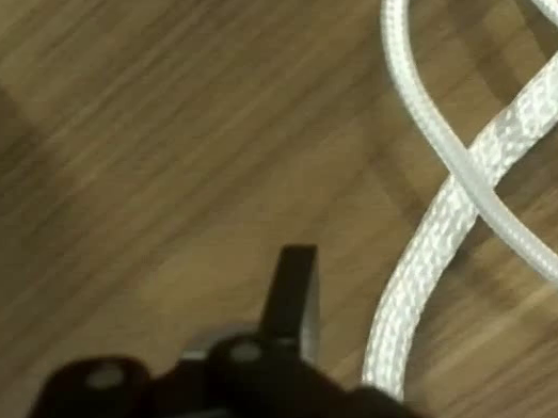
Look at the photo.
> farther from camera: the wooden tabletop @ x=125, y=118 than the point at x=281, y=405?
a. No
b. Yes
b.
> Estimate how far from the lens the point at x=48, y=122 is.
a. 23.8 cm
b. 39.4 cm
a.
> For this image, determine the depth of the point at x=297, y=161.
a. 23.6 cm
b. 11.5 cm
a.
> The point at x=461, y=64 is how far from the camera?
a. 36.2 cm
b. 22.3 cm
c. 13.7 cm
b.
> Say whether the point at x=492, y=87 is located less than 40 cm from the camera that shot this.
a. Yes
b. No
a.
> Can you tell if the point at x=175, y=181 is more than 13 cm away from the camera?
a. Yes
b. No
a.
